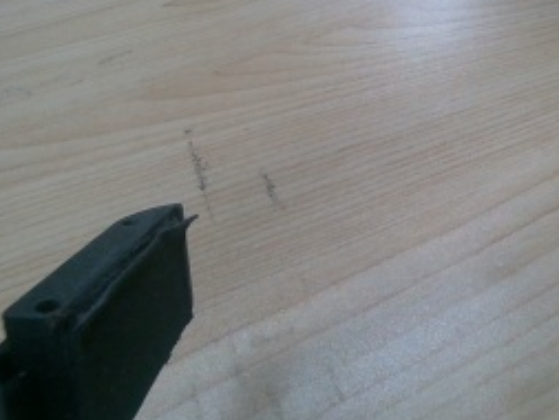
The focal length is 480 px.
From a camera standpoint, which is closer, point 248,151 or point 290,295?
point 290,295

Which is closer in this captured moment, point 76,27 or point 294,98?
point 294,98

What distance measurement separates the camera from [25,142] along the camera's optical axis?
19.3 centimetres

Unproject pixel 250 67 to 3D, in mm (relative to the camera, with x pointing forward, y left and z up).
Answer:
(199, 11, 59)

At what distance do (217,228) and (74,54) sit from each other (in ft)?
0.38

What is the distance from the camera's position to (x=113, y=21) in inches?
8.95

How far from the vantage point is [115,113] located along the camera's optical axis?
0.20 meters

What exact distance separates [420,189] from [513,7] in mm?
109

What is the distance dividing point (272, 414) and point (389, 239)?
0.06 meters

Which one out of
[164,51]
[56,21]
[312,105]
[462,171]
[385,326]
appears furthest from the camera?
[56,21]

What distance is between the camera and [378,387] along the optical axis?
12.7 centimetres

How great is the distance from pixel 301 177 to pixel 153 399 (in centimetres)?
8.0

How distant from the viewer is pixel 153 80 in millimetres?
202

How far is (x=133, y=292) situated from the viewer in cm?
7.6

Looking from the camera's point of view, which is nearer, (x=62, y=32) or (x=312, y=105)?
(x=312, y=105)

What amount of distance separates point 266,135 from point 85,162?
0.215ft

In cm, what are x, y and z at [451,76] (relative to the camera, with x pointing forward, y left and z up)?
(18.2, -6.8, 5.3)

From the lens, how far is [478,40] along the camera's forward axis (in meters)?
0.19

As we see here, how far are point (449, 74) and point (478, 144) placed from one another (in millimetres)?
37

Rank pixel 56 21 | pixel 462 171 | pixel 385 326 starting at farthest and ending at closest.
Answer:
pixel 56 21 > pixel 462 171 > pixel 385 326

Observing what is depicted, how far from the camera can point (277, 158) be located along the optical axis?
0.17 m

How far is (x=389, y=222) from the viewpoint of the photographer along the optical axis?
0.15 meters

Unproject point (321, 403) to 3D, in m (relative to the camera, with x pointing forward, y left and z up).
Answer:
(0.127, -0.011, -0.051)
